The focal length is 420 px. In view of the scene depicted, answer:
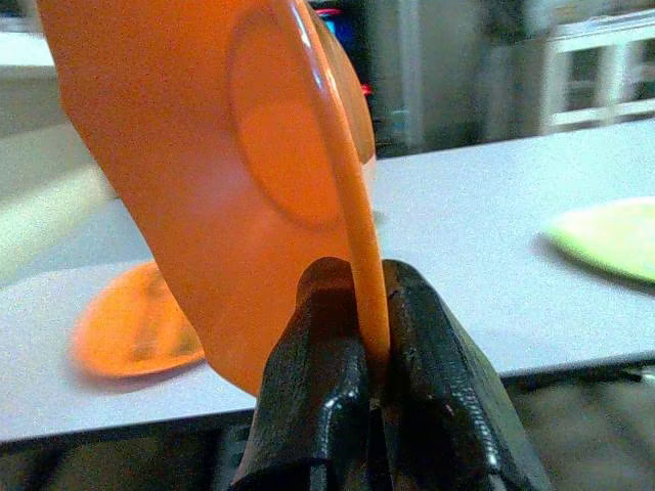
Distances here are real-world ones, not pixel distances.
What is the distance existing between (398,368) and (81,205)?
0.970 metres

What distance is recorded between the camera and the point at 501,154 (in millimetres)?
879

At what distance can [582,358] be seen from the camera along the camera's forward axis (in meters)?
0.299

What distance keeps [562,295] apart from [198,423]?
0.320m

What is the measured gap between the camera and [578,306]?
351 mm

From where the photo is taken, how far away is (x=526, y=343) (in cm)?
32.1

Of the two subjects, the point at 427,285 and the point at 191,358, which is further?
the point at 191,358

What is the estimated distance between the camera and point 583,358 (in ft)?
0.980

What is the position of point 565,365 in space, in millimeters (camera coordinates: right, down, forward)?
(167, 90, 295)

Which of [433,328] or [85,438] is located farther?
[85,438]

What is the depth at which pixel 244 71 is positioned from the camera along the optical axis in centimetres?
15.0

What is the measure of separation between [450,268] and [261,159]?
0.324m

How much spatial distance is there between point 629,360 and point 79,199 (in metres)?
0.944

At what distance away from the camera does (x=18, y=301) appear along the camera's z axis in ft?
1.746

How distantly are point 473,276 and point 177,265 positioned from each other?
320 millimetres

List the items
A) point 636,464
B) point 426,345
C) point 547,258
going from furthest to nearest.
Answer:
point 636,464
point 547,258
point 426,345

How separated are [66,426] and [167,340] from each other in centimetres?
9.8

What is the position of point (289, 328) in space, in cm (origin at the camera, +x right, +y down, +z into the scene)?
(-0.6, 1.5, 6.7)

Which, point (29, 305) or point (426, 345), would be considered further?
point (29, 305)

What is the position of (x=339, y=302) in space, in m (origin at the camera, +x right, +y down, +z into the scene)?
(0.002, 0.011, 0.071)

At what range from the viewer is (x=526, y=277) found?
40.5 centimetres

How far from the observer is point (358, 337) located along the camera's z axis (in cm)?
6.4

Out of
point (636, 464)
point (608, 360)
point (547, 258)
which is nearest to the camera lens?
point (608, 360)
